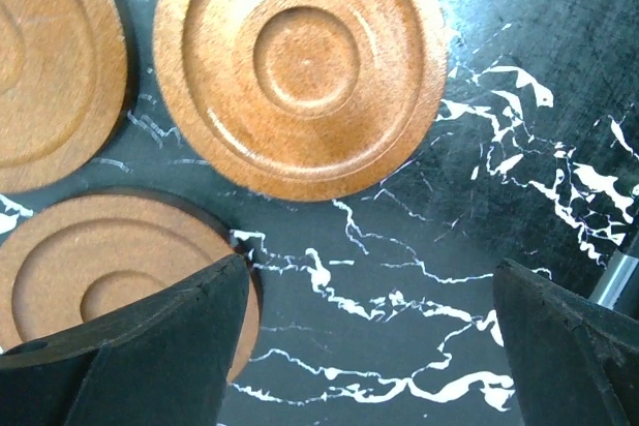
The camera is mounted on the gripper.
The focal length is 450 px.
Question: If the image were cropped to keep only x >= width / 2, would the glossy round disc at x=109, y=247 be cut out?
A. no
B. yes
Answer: B. yes

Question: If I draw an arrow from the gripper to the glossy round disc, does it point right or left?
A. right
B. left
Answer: B. left

